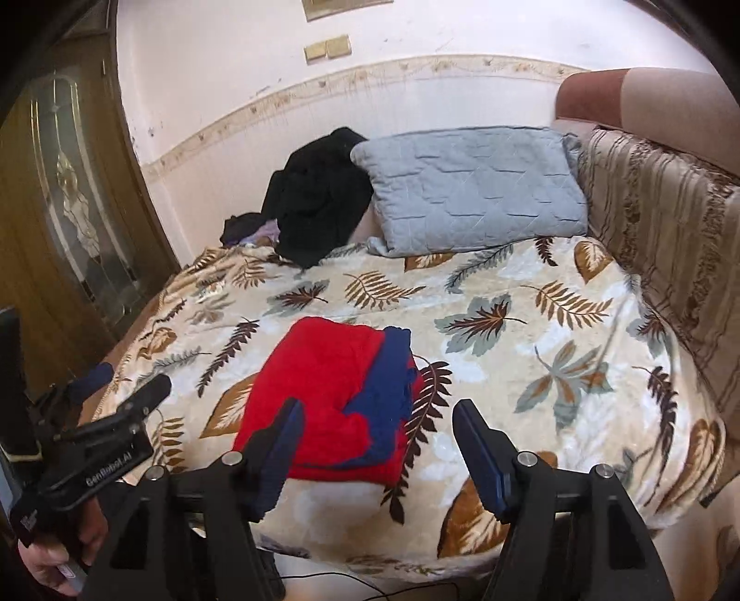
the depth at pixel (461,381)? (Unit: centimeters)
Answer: ~37.2 centimeters
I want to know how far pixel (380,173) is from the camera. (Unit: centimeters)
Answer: ~63.6 centimeters
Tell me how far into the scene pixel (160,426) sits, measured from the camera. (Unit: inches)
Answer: ~14.6 inches
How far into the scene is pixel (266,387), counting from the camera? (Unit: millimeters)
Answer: ~339 millimeters
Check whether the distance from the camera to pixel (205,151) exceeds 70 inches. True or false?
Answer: false
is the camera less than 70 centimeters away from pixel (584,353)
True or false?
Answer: true
